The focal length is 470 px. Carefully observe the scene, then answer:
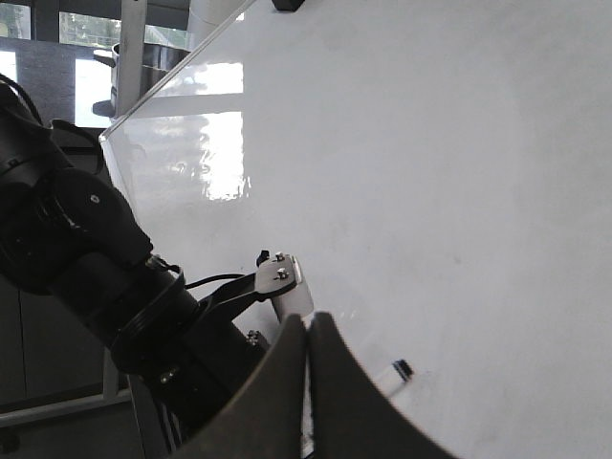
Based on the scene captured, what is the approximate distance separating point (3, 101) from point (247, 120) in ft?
1.22

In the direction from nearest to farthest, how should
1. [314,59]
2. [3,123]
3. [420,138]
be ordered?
[3,123] < [420,138] < [314,59]

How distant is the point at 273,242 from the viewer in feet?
1.56

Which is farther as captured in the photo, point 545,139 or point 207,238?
point 207,238

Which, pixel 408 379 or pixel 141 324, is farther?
pixel 408 379

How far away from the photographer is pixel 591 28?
394 mm

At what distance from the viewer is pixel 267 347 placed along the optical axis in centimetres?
31.6

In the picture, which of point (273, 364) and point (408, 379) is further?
point (408, 379)

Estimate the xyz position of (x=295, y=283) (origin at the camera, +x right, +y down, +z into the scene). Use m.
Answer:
(-0.009, 0.039, 0.282)

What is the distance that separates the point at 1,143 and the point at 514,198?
339 millimetres

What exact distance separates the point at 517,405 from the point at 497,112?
0.780 ft

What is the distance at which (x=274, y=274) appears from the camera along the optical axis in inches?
11.46

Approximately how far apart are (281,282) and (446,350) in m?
0.13

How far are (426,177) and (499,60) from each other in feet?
0.43

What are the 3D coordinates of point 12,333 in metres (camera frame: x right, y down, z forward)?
(-0.672, 0.257, 1.070)

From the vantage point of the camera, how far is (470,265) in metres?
0.35

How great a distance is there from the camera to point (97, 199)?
271 mm

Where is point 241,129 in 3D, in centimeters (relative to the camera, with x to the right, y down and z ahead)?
(-9.0, -11.8, 61.5)

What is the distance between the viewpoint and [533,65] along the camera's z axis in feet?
1.33

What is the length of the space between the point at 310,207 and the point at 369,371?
0.585 feet

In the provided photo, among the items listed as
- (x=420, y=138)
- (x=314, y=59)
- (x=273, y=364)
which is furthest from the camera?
(x=314, y=59)

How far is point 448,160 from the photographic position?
16.02 inches

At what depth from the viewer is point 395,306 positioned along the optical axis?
36.6cm
